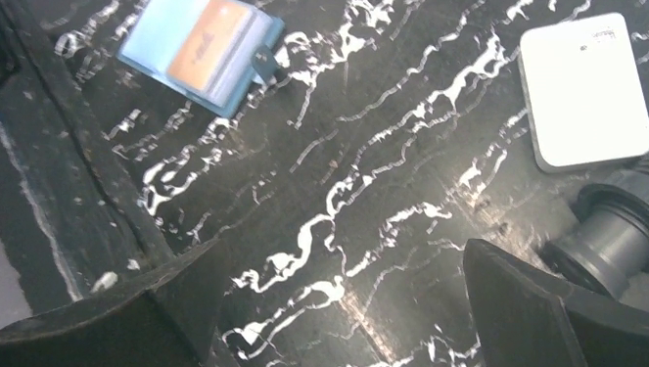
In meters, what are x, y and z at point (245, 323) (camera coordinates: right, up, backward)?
(-0.065, -0.115, -0.350)

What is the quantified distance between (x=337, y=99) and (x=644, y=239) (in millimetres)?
243

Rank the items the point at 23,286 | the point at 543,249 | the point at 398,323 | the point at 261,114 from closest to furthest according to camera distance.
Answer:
the point at 543,249 → the point at 398,323 → the point at 261,114 → the point at 23,286

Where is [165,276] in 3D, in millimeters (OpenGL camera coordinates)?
(-39, -23, -107)

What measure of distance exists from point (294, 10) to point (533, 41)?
212mm

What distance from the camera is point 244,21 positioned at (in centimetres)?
38.6

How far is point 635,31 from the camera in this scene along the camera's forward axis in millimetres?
300

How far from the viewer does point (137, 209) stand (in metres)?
0.41

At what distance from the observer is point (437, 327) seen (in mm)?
302

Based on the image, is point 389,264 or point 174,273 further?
point 389,264

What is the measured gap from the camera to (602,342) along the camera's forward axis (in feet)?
0.21

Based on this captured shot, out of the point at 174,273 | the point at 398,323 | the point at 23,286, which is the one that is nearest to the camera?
the point at 174,273

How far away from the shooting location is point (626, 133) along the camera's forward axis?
26.7 cm

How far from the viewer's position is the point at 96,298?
0.312 feet

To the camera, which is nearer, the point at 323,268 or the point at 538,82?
the point at 538,82

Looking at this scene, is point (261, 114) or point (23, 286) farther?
point (23, 286)

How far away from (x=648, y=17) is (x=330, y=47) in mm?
247

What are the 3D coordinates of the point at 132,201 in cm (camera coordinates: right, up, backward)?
(-18.2, -1.7, -41.5)

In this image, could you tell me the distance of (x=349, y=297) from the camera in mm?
327

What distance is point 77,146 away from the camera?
1.484ft

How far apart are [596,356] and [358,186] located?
0.916 feet

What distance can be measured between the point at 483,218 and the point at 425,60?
13.8 centimetres

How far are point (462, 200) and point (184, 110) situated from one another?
0.27 m
